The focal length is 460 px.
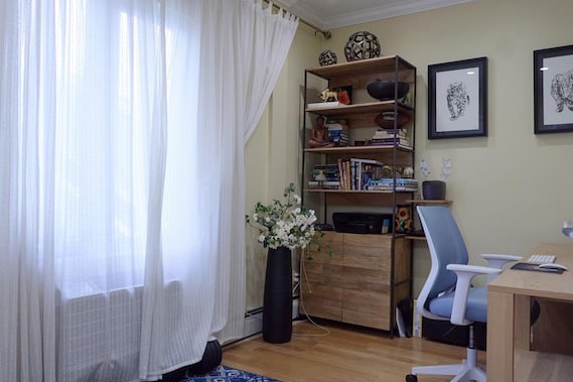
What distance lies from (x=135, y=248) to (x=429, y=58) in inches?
107

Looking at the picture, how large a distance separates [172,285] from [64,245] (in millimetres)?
702

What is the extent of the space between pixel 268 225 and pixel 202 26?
4.67 ft

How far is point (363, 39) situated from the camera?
3.79 meters

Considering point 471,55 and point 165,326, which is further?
point 471,55

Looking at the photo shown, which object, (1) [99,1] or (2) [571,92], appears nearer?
(1) [99,1]

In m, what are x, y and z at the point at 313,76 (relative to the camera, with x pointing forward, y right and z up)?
(4.23, 0.25, 1.05)

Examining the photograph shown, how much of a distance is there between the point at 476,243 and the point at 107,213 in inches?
105

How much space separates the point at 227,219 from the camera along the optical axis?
3.08 meters

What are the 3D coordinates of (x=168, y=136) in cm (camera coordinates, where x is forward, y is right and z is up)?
(276, -70, 32)

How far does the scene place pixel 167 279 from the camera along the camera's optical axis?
9.00 ft

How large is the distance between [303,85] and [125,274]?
2.34 m

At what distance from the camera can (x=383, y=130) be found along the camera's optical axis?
12.3 ft

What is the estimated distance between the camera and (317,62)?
14.0 ft

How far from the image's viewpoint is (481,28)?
140 inches

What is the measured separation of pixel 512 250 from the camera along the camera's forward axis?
11.2 ft

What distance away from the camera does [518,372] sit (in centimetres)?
160

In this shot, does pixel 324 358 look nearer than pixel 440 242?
No

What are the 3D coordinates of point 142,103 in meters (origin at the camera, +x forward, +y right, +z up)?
(2.57, -0.79, 0.48)

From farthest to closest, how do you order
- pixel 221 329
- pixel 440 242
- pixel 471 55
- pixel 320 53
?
pixel 320 53
pixel 471 55
pixel 221 329
pixel 440 242

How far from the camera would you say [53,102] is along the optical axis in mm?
2167

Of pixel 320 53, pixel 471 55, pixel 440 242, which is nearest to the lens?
pixel 440 242

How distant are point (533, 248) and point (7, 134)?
10.8ft
